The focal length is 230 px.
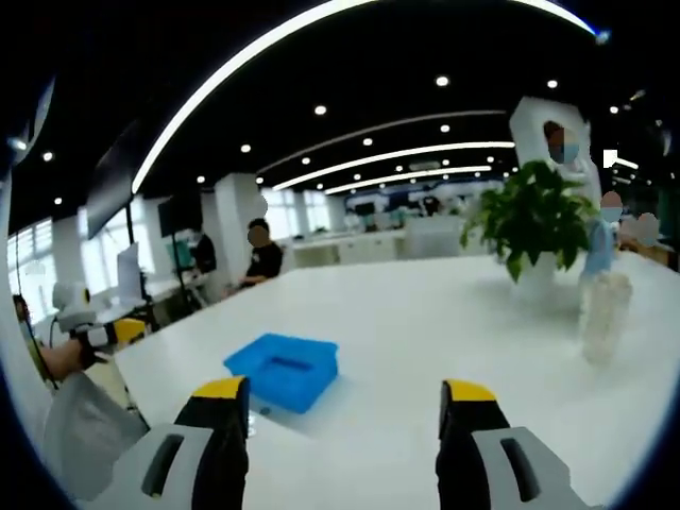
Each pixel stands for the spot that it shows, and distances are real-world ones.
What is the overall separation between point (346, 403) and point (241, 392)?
21.1 centimetres

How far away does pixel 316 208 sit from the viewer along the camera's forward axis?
222.60 inches

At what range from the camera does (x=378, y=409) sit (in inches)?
10.17

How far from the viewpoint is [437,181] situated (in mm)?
4490

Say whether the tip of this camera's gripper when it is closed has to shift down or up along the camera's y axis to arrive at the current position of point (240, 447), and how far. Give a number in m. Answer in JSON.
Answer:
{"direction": "down", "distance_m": 0.032}

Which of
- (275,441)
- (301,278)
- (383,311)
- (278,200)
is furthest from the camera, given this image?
(278,200)

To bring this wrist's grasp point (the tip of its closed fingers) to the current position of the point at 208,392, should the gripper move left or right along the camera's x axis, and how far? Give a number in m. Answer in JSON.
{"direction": "left", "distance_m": 0.086}

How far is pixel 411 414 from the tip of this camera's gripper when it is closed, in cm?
18.3

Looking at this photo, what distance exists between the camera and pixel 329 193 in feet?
18.114

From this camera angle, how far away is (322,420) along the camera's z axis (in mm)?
252

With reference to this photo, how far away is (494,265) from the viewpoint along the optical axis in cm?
78.3

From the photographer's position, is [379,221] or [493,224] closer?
[493,224]

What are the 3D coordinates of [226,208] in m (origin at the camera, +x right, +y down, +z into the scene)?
(-2.111, -1.143, 3.600)

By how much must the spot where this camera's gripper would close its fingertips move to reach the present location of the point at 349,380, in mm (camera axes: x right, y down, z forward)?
(6, 113, 205)

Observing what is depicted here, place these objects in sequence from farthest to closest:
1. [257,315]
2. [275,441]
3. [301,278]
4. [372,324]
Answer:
[301,278] > [257,315] > [372,324] > [275,441]

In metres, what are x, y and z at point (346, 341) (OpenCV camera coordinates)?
(0.008, 0.148, 0.459)

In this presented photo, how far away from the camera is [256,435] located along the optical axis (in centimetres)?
22.5

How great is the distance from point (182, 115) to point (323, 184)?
4.442 meters

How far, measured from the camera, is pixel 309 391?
276 millimetres

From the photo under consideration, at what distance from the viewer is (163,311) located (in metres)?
2.077

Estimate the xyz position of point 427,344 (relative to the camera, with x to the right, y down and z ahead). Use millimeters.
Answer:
(160, 138, 388)

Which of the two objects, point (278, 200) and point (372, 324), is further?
point (278, 200)

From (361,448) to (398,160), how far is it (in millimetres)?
5406

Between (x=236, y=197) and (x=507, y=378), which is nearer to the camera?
(x=507, y=378)

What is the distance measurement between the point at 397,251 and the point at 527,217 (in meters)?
2.516

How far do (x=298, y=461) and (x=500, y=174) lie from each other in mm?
5626

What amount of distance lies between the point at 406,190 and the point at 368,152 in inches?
49.28
